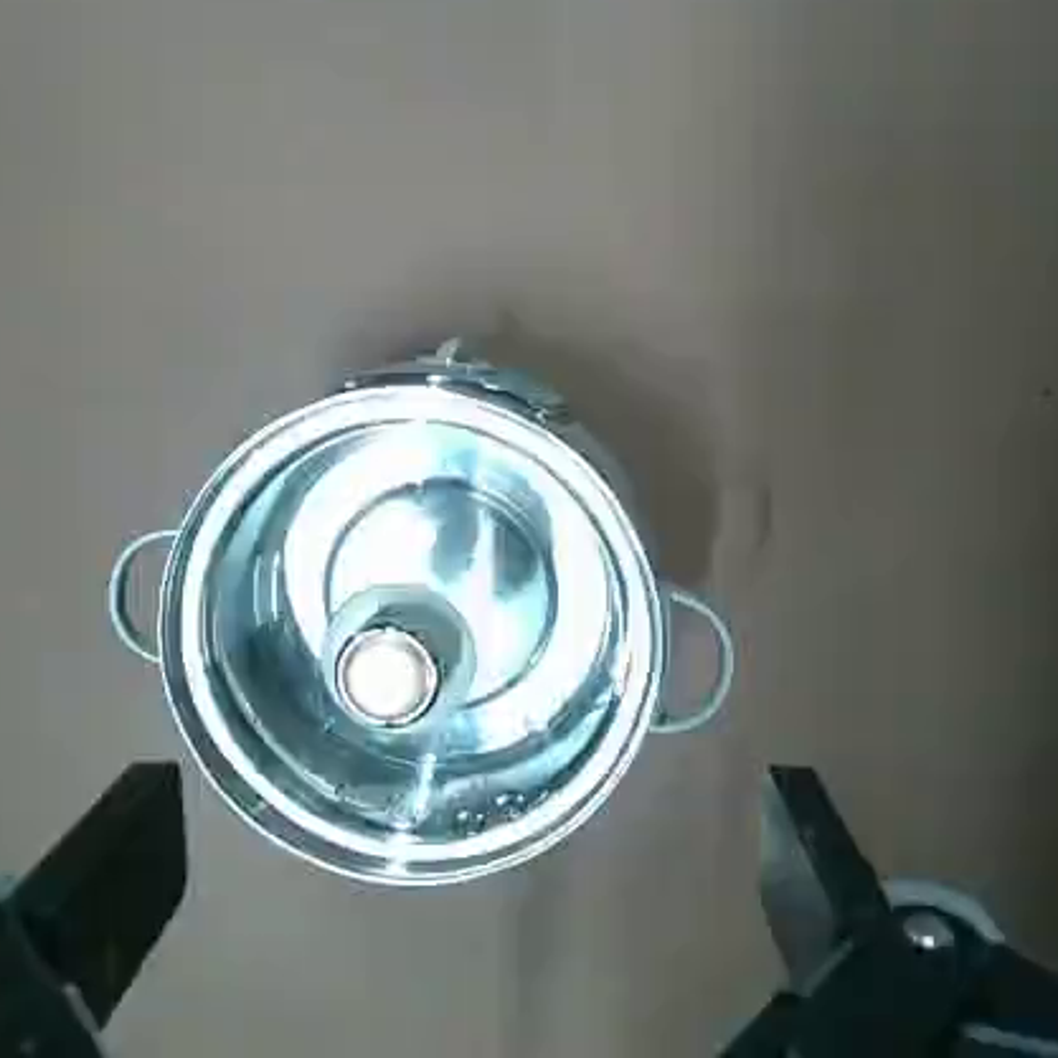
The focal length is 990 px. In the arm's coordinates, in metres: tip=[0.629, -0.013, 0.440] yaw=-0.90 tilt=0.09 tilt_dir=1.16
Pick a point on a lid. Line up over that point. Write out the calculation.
Lid: pixel (412, 620)
Spot straight below the gripper: (556, 522)
Error right in the picture ≈ -0.059 m
Error up in the picture ≈ -0.031 m
Picture right, in the arm's axes = (cos(yaw), sin(yaw)) = (cos(-0.90), sin(-0.90)) = (0.622, -0.783)
Picture up, in the arm's axes = (-sin(yaw), cos(yaw)) = (0.783, 0.622)
Move = error right * picture right + error up * picture up = -0.059 * (0.622, -0.783) + (-0.031) * (0.783, 0.622) = (-0.061, 0.027) m
New position = tip + move = (0.629, -0.013) + (-0.061, 0.027) = (0.568, 0.014) m
Length of the move = sqrt((-0.061)^2 + 0.027^2) = 0.067 m
Lined up already (within 0.02 m)? 0.067 >= 0.02, so no
